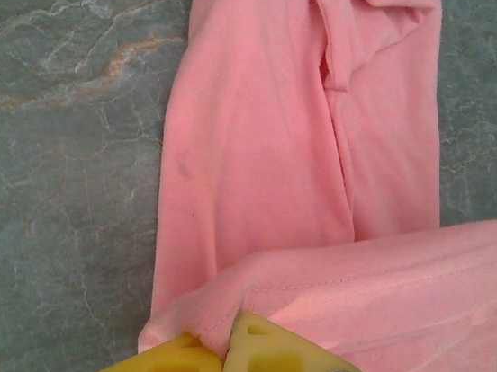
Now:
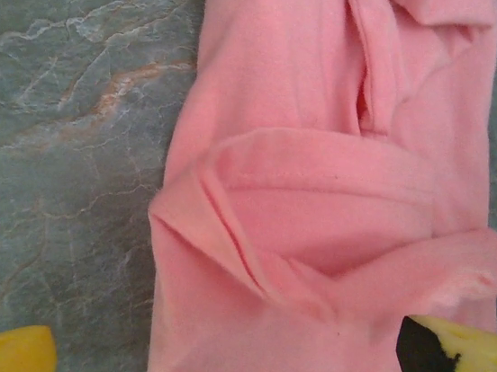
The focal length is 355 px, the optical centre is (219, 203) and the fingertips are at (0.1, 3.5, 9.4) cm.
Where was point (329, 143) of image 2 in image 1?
[298, 97]
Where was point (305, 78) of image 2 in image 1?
[278, 46]
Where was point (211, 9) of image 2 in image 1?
out of view
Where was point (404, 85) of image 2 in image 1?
[359, 54]
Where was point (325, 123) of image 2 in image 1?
[295, 81]
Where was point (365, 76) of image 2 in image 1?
[326, 45]
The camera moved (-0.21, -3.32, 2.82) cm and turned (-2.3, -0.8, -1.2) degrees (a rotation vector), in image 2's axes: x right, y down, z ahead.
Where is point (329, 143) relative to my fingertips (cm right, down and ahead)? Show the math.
Match in image 1: (298, 97)
Lens distortion: small
Without the rotation = (298, 97) rotated by (2.3, 0.8, 1.2) degrees = (307, 83)
Disparity in y = 83 - 143 = -60 px
Pixels from centre = 83 - 203 = -120 px
Depth = (focal length * move down - pixels from centre * move ahead) / disparity = (355 * (-3.32) - (-120) * 2.82) / (-60) = (-1178.6 - (-338.4)) / (-60) = -840.2 / (-60) = 14.0 cm
Right of the camera = (x - centre x) * depth / focal length = (329 - 219) * 14.0 / 355 = 4.3 cm
Down from the camera = (y - centre y) * depth / focal length = (143 - 203) * 14.0 / 355 = -2.4 cm
From the fingertips = (right, down, depth) - fingertips = (4.3, -2.4, 14.0) - (0.1, 3.5, 9.4) = (4.2, -5.9, 4.6) cm
Between the fingers? no
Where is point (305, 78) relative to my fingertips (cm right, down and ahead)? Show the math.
Match in image 1: (278, 46)
Lens distortion: small
Without the rotation = (278, 46) rotated by (2.3, 0.8, 1.2) degrees = (288, 30)
Disparity in y = 30 - 78 = -48 px
Pixels from centre = 30 - 203 = -173 px
Depth = (focal length * move down - pixels from centre * move ahead) / disparity = (355 * (-3.32) - (-173) * 2.82) / (-48) = (-1178.6 - (-487.86)) / (-48) = -690.74 / (-48) = 14.4 cm
Right of the camera = (x - centre x) * depth / focal length = (305 - 219) * 14.4 / 355 = 3.5 cm
Down from the camera = (y - centre y) * depth / focal length = (78 - 203) * 14.4 / 355 = -5.1 cm
From the fingertips = (right, down, depth) - fingertips = (3.5, -5.1, 14.4) - (0.1, 3.5, 9.4) = (3.4, -8.6, 5.0) cm
Between the fingers? no
